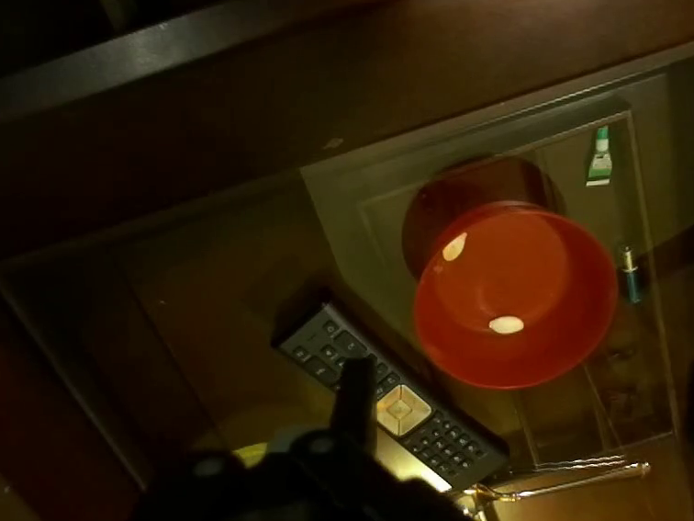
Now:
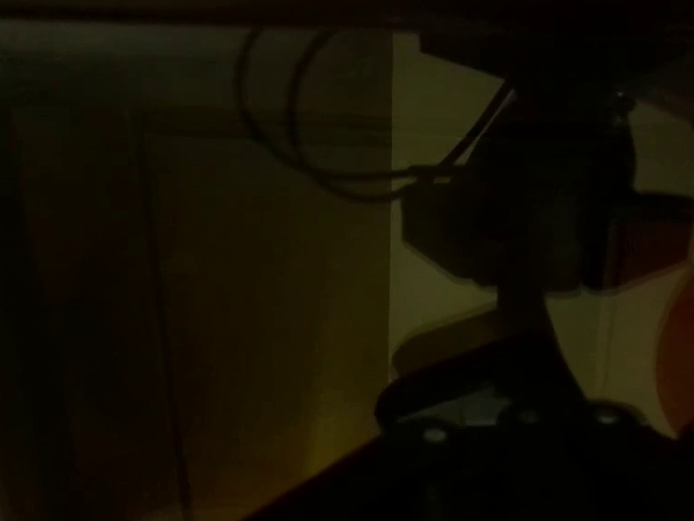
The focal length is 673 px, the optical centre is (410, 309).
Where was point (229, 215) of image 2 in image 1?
[173, 272]
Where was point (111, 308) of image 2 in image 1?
[131, 344]
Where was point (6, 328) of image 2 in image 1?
[92, 374]
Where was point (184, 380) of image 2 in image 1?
[187, 367]
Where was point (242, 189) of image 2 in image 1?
[174, 257]
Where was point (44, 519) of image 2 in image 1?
[149, 459]
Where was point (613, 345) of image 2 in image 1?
[393, 264]
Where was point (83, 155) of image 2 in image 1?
[84, 272]
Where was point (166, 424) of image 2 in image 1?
[188, 394]
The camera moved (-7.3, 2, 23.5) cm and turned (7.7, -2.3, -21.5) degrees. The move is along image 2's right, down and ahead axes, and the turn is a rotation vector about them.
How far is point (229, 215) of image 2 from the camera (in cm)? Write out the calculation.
Same point in image 1: (173, 272)
Lens distortion: small
With the camera's turn undone = (173, 272) rotated by (-7.7, 2.3, 21.5) degrees = (217, 283)
Shift in y = 283 - 215 = 68 px
Pixels from centre = 283 - 309 = -26 px
Depth = (focal length * move down - pixels from centre * move ahead) / shift = (673 * 2 - (-26) * 23.5) / 68 = (1346 - (-611)) / 68 = 1957 / 68 = 28.8 cm
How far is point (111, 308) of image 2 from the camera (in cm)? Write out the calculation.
Same point in image 1: (131, 344)
Lens distortion: small
With the camera's turn undone = (131, 344) rotated by (-7.7, 2.3, 21.5) degrees = (150, 333)
Shift in x = 150 - 111 = 39 px
Pixels from centre = 150 - 410 = -260 px
Depth = (focal length * move right - pixels from centre * move ahead) / shift = (673 * (-7.3) - (-260) * 23.5) / 39 = (-4912.9 - (-6110)) / 39 = 1197.1 / 39 = 30.7 cm
